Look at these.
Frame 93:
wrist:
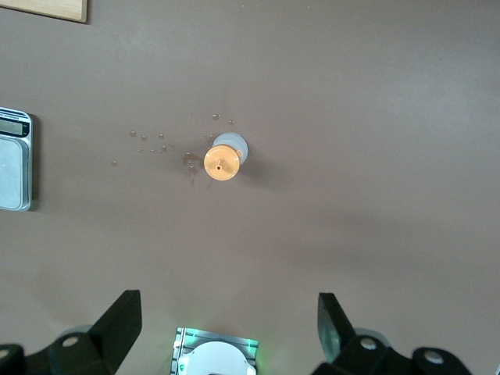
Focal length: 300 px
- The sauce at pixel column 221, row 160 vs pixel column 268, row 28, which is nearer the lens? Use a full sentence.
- From the camera's viewpoint, the closer of the sauce at pixel column 221, row 160 and pixel column 268, row 28 is the sauce at pixel column 221, row 160.
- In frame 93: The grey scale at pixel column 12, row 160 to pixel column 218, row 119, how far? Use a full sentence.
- The Euclidean distance from the grey scale at pixel column 12, row 160 to pixel column 218, row 119 measures 40.7 cm.
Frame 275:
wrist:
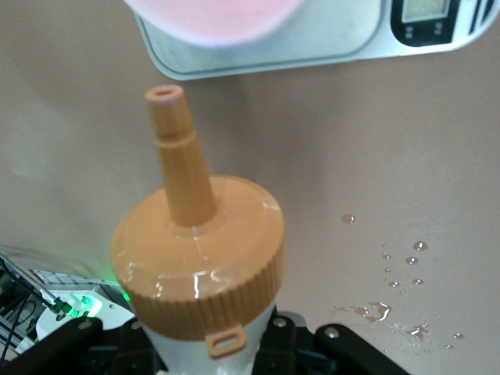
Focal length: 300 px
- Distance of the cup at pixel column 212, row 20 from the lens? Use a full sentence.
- The range from the camera to the cup at pixel column 212, row 20 is 17.6 cm.
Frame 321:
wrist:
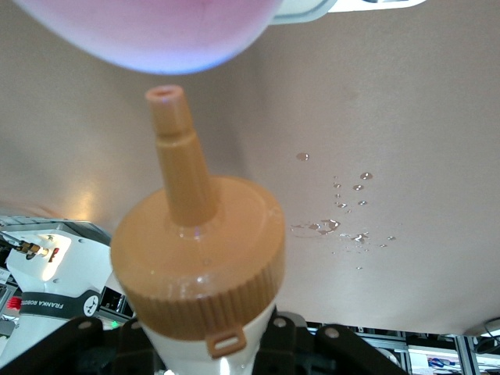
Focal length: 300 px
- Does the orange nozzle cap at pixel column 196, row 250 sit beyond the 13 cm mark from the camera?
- Nope.
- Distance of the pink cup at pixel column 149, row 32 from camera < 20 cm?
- Yep.
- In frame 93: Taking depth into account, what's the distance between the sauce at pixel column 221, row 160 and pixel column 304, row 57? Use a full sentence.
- A straight line from the sauce at pixel column 221, row 160 to pixel column 304, row 57 would be 27.3 cm long.
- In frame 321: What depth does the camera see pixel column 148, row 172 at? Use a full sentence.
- Measured from the camera, pixel column 148, row 172 is 36.9 cm away.
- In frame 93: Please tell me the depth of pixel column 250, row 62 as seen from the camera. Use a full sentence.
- The photo places pixel column 250, row 62 at a depth of 56.4 cm.
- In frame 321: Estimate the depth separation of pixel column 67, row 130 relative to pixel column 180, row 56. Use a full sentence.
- From the camera, pixel column 67, row 130 is more distant than pixel column 180, row 56 by 22.7 cm.
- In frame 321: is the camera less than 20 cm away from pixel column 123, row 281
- Yep.
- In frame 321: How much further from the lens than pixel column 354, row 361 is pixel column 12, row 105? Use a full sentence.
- Relative to pixel column 354, row 361, pixel column 12, row 105 is further back by 19.9 cm.
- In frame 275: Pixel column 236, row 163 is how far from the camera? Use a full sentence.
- Pixel column 236, row 163 appears at a camera distance of 28.7 cm.
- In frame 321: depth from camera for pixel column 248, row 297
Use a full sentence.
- The range from the camera to pixel column 248, row 297 is 7.5 cm.
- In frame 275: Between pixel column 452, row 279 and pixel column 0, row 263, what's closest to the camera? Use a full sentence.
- Weighing pixel column 452, row 279 against pixel column 0, row 263 for camera distance, the nearer is pixel column 452, row 279.
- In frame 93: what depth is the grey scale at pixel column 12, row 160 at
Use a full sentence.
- Looking through the camera, the grey scale at pixel column 12, row 160 is about 58.1 cm away.
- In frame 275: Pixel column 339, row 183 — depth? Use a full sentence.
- Relative to the camera, pixel column 339, row 183 sits at a depth of 27.1 cm.
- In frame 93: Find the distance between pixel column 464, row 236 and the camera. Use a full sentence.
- Seen from the camera, pixel column 464, row 236 lies at a depth of 64.1 cm.
